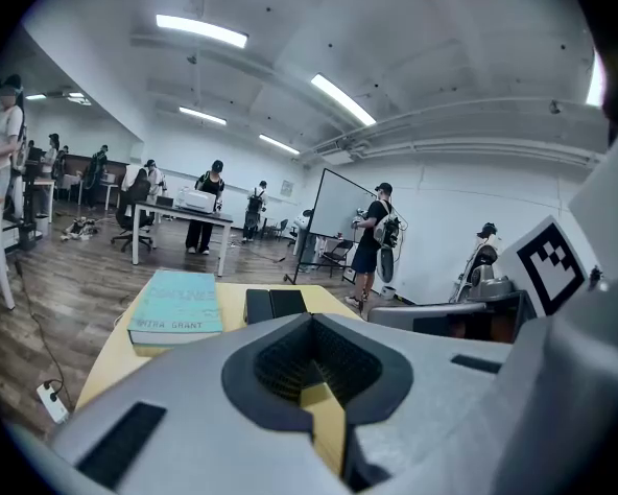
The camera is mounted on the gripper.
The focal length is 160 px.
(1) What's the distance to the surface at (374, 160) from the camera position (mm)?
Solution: Roughly 3499 mm from the viewpoint.
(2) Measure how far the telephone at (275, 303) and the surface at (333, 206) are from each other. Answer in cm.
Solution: 205.8 cm
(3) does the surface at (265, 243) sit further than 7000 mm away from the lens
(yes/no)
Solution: No
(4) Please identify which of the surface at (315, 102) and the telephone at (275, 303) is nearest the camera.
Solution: The telephone at (275, 303) is closer.
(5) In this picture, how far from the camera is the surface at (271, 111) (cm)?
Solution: Its depth is about 313.5 cm.
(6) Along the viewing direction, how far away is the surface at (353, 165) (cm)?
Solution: The camera is 403.2 cm from the surface at (353, 165).
